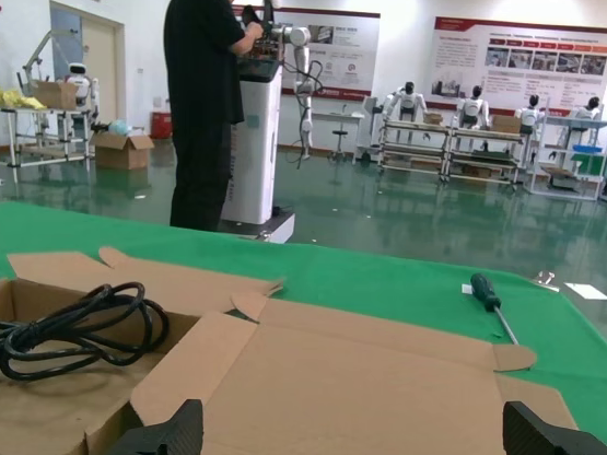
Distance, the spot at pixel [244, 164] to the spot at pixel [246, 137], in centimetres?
16.1 centimetres
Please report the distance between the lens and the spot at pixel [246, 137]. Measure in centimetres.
253.7 centimetres
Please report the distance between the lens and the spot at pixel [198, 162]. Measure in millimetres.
1912 millimetres
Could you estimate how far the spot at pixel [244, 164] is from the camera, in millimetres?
2578 millimetres
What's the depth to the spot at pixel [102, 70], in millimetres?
6288 millimetres
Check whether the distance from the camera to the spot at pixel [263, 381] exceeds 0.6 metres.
No
